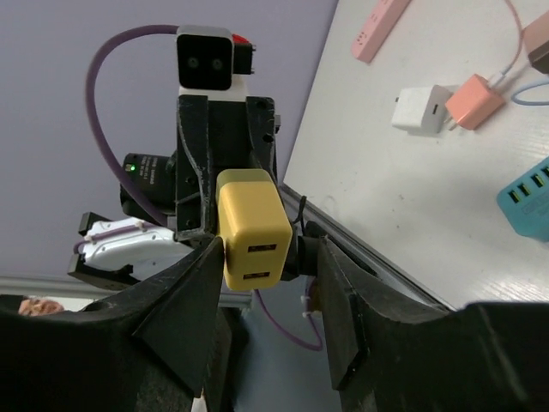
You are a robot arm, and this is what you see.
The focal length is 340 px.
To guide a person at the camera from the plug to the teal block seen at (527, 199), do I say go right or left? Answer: right
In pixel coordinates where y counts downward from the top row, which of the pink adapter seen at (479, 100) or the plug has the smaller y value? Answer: the pink adapter
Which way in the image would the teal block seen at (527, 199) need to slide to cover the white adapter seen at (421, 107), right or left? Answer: left
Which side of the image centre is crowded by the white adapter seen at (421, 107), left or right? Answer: right
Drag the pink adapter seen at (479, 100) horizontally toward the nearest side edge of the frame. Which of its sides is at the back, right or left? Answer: left
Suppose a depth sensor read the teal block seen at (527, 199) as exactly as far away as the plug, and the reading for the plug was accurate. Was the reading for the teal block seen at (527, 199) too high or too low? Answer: too low
